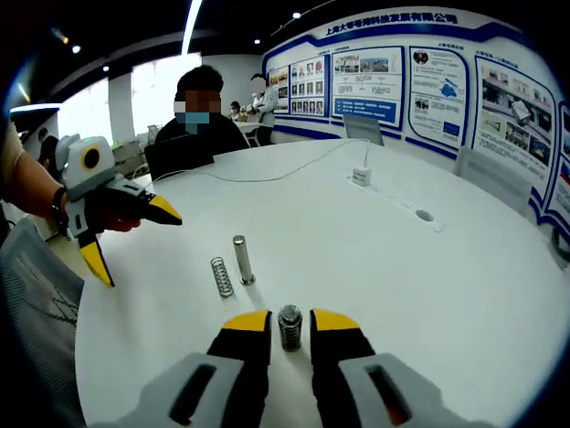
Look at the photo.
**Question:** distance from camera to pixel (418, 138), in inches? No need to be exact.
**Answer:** 62 inches

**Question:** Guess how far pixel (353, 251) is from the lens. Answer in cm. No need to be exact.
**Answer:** 23 centimetres

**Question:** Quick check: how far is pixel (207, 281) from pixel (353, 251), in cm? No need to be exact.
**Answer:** 18 centimetres

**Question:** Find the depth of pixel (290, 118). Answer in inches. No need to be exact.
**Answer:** 140 inches

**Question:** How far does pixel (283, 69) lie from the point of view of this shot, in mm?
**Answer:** 3185 millimetres

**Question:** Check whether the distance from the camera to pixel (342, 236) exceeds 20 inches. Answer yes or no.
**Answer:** No

